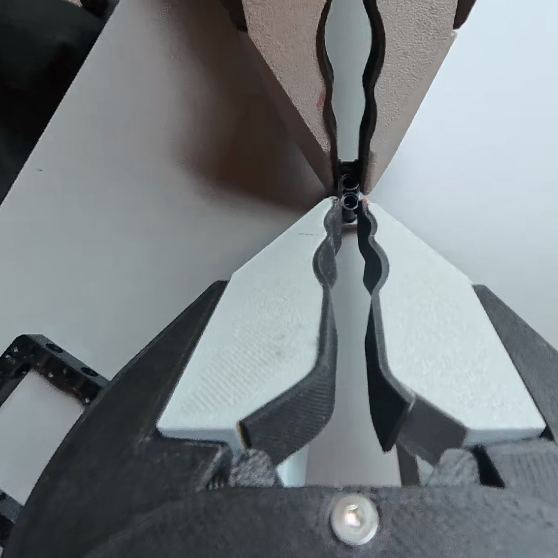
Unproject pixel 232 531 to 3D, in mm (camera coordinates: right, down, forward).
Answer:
(-5, 30, 53)

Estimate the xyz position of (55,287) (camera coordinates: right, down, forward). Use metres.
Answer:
(-0.083, 0.001, 0.176)

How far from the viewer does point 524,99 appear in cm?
15.8

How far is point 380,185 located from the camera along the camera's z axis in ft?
0.536

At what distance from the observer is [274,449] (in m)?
0.072

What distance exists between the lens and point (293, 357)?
0.079 metres

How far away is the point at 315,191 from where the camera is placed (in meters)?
0.167

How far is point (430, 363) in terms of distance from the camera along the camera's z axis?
0.239ft

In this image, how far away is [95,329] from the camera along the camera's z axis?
17.1 cm

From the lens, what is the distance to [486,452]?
0.193 ft

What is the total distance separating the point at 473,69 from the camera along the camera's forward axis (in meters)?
0.163
